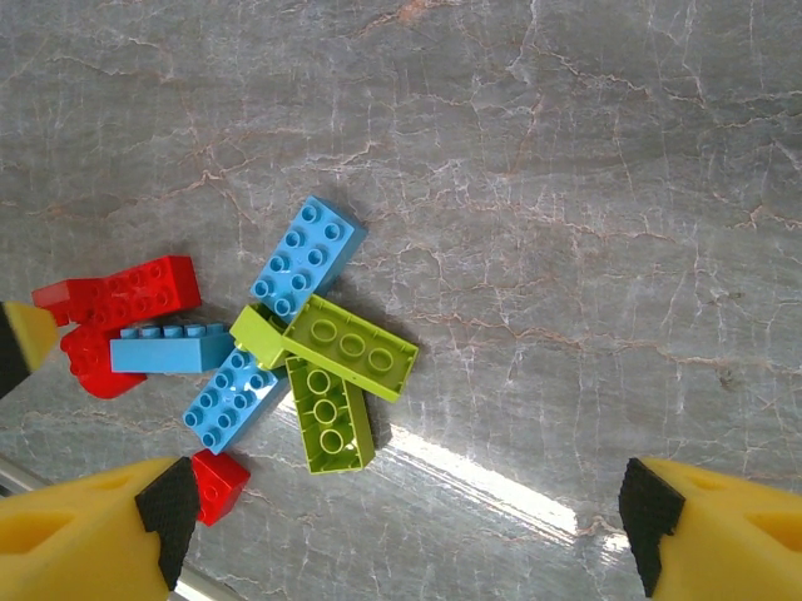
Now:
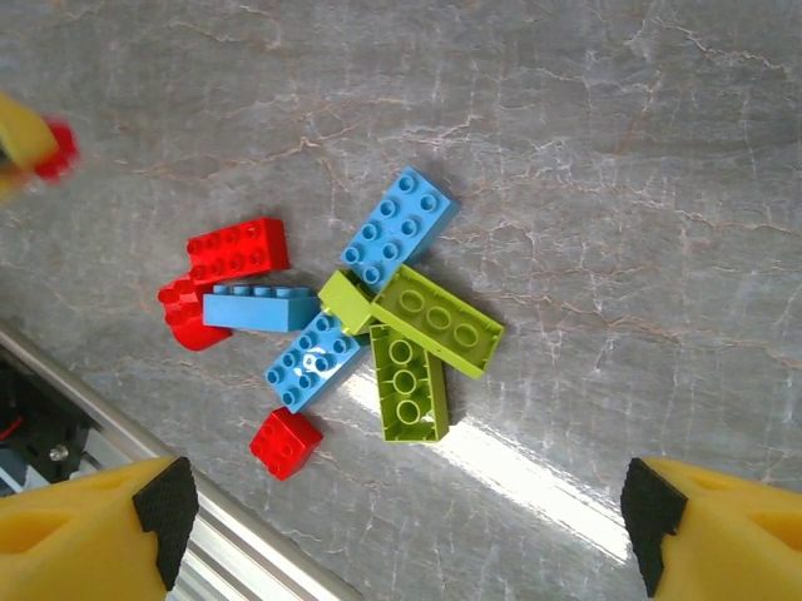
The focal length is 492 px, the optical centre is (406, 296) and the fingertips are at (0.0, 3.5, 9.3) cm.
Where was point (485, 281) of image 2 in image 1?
[397, 304]
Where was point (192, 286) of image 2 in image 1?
[97, 331]
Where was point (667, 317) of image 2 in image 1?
[568, 325]
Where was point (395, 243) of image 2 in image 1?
[303, 273]
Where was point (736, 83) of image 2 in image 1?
[606, 103]
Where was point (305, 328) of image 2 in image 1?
[220, 366]
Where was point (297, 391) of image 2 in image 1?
[218, 431]
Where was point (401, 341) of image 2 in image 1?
[318, 371]
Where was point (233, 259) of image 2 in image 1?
[140, 301]
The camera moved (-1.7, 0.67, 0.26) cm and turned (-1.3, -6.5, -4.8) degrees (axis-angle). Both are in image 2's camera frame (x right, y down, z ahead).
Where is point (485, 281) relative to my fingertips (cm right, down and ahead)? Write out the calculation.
Match in image 1: (397, 304)
Lens distortion: small
Corrected for the turn = (397, 304) rotated by (1.3, 6.5, 4.8) degrees = (453, 294)
Parallax in x = 453 - 485 = -32 px
Pixels from centre = 453 - 406 = 47 px
Depth = (focal length · move right - pixels from centre · move ahead) / parallax = (492 · (-1.7) - 47 · 0.26) / (-32) = (-836.4 - 12.22) / (-32) = -848.62 / (-32) = 26.5 cm
Right of the camera = (x - centre x) · depth / focal length = (485 - 406) · 26.5 / 492 = 4.3 cm
Down from the camera = (y - centre y) · depth / focal length = (281 - 296) · 26.5 / 492 = -0.8 cm
Offset = (right, down, depth) - fingertips = (4.3, -0.8, 26.5) - (0.0, 3.5, 9.3) = (4.3, -4.3, 17.2) cm
Is that point where the fingertips would close? no
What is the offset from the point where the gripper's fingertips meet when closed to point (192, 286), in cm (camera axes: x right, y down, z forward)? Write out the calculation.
Match in image 1: (97, 331)
Lens distortion: small, but there's too little parallax to triangulate reliably
Depth by eye ≈ 31.8 cm
Right of the camera = (x - centre x) · depth / focal length = (192 - 406) · 31.8 / 492 = -13.8 cm
Down from the camera = (y - centre y) · depth / focal length = (286 - 296) · 31.8 / 492 = -0.6 cm
Offset = (right, down, depth) - fingertips = (-13.8, -0.6, 31.8) - (0.0, 3.5, 9.3) = (-13.8, -4.1, 22.5) cm
Is that point where the fingertips would close? no
